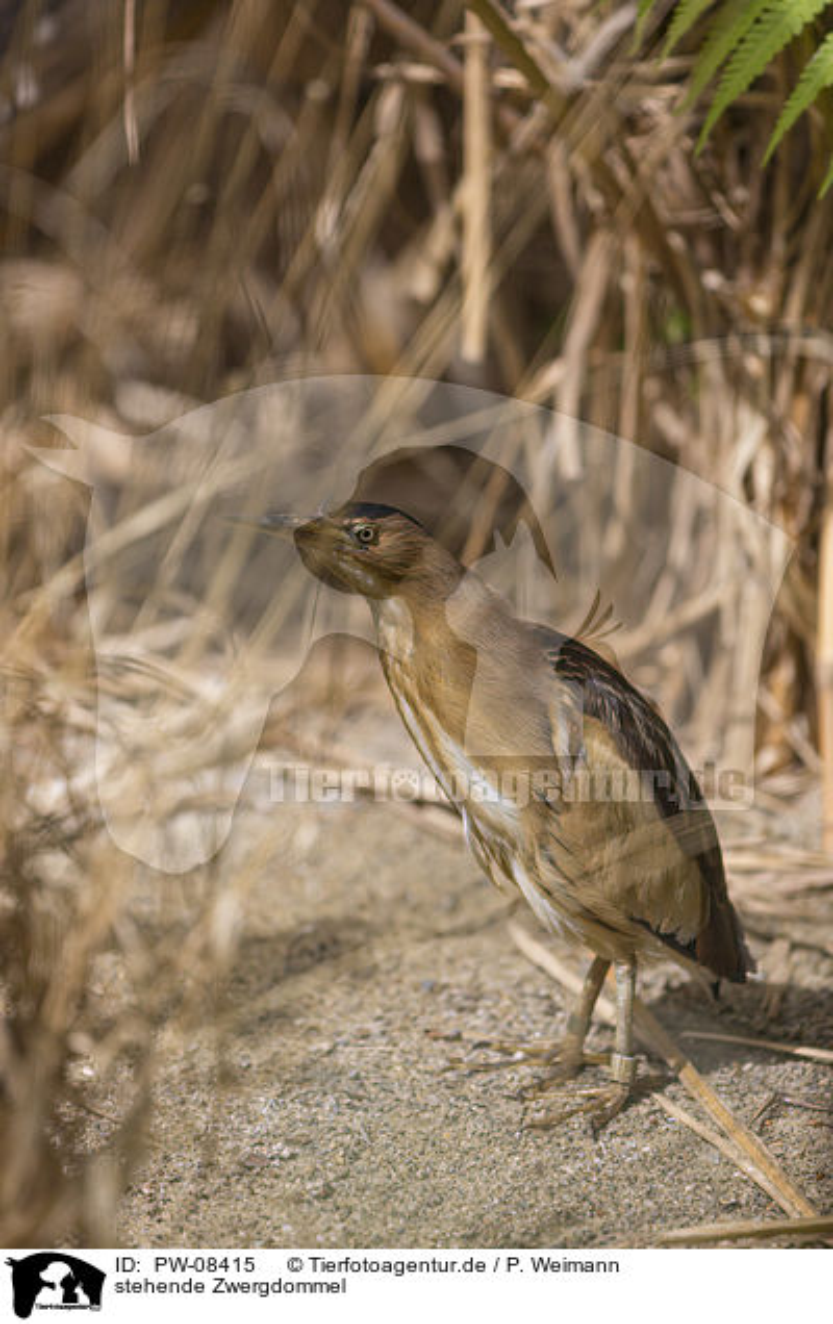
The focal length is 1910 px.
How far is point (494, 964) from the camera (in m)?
0.921
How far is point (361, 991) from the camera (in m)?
0.888
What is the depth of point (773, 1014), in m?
0.895
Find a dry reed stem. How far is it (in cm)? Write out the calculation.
Location: (477, 192)
Edges: (473, 17), (477, 363)
Span in the image = √((477 - 473)² + (363 - 17)²) = 346 px
True span ≈ 17.6 cm
Distance from the camera = focal length · true span / span in the image = 1910 · 17.6 / 346 = 97.2 cm
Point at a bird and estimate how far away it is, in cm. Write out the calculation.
Location: (538, 771)
Edges: (357, 502), (713, 977)
Span in the image = √((713 - 357)² + (977 - 502)²) = 594 px
True span ≈ 22.6 cm
Distance from the camera = focal length · true span / span in the image = 1910 · 22.6 / 594 = 72.7 cm
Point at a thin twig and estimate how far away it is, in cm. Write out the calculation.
Location: (686, 1079)
Edges: (511, 925), (815, 1210)
Span in the image = √((815 - 511)² + (1210 - 925)²) = 417 px
True span ≈ 17.0 cm
Distance from the camera = focal length · true span / span in the image = 1910 · 17.0 / 417 = 77.9 cm
